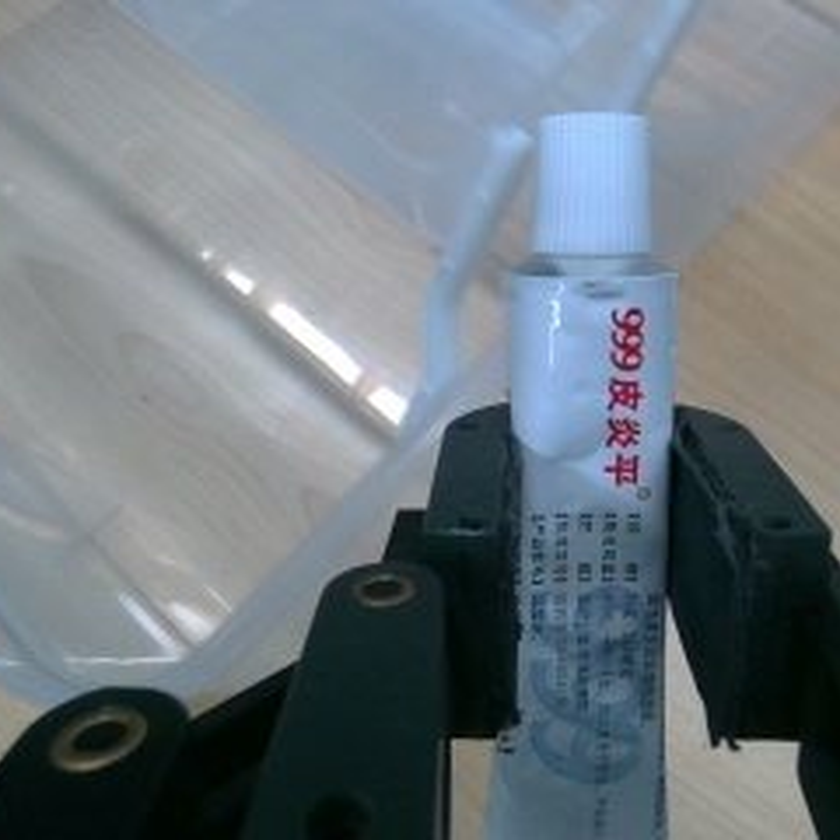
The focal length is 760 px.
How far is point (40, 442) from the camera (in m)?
0.269
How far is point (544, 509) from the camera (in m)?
0.093
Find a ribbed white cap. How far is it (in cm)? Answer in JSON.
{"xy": [593, 218], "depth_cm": 9.1}
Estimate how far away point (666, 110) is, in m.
0.325
